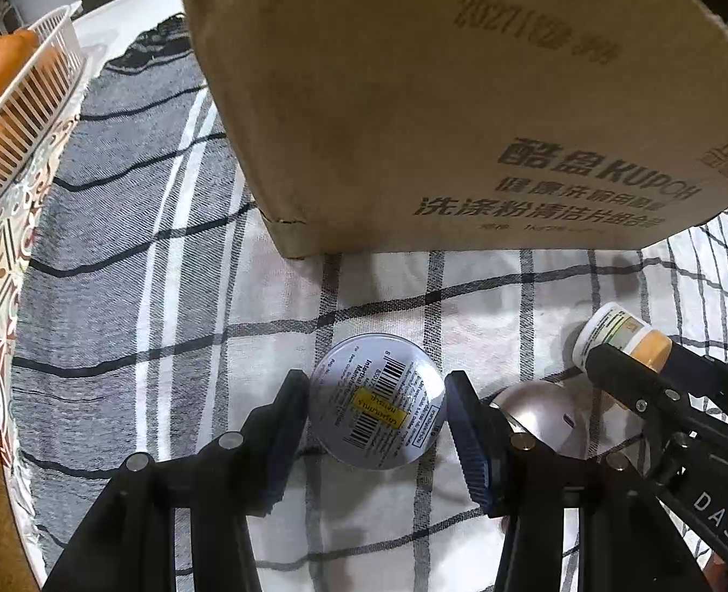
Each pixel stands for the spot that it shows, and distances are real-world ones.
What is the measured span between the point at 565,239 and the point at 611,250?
6.3 cm

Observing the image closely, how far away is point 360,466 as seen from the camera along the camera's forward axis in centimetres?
10.9

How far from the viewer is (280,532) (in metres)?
0.124

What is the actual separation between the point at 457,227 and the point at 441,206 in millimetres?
22

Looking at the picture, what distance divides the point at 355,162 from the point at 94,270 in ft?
0.552

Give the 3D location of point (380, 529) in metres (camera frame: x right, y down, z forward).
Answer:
(0.007, 0.109, 0.128)

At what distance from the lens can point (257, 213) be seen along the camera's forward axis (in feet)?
0.483

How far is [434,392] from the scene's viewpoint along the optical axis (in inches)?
4.43

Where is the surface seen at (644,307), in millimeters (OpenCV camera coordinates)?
(187, 8, 164)

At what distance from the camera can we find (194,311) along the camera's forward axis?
0.478 ft

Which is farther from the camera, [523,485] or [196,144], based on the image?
[196,144]

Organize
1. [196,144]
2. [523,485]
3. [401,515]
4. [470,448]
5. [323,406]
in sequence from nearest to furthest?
[523,485] < [470,448] < [323,406] < [401,515] < [196,144]

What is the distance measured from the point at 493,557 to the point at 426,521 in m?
0.050

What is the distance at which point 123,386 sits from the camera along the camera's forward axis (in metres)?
0.134

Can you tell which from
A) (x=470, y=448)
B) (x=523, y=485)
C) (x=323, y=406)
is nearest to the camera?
(x=523, y=485)

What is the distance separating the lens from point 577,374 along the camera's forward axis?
0.152 m

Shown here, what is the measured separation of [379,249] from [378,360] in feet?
0.178

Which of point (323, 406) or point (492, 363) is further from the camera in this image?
point (492, 363)

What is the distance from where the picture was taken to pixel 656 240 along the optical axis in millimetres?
144

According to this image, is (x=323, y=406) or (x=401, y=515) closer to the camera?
(x=323, y=406)

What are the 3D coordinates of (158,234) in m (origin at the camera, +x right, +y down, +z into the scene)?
(-0.110, -0.033, 0.151)

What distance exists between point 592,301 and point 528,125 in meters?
0.144

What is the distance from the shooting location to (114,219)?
0.153 m
